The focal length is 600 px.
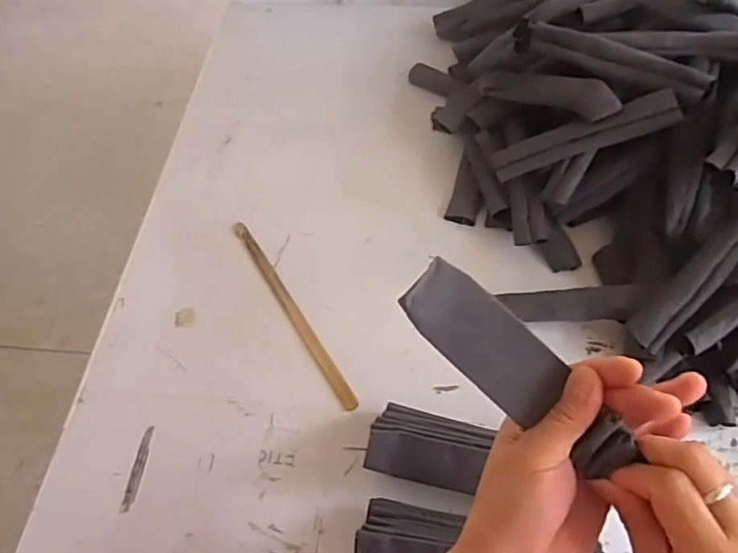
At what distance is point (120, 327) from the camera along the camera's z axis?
2.178ft

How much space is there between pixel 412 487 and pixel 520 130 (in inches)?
16.59

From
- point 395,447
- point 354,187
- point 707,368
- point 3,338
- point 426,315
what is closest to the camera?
point 426,315

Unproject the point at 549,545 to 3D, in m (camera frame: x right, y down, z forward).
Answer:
(0.097, 0.144, 0.322)

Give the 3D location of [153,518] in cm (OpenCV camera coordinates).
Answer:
(-20.1, 22.5, 55.7)

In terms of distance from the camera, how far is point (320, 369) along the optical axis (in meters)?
0.621

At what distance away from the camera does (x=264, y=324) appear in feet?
2.156

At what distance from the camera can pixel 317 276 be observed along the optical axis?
2.260 feet

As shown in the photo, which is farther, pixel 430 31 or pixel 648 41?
pixel 430 31

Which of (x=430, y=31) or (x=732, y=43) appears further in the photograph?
(x=430, y=31)

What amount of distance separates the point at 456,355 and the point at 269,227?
16.82 inches

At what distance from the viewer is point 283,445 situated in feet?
1.915

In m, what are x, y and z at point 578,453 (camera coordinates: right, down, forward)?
(0.116, 0.098, 0.332)

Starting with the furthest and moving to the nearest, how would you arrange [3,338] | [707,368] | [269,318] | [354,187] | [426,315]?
[3,338], [354,187], [269,318], [707,368], [426,315]

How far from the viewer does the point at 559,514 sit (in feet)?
1.054

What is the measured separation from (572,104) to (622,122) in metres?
0.056

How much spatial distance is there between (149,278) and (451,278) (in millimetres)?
457

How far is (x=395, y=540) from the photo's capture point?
18.98 inches

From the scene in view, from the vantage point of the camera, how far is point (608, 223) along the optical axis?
2.189 feet

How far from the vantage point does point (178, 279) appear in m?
0.691

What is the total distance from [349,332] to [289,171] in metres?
0.254

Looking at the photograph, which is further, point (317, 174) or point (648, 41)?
point (317, 174)

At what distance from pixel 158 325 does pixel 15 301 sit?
121.8 centimetres
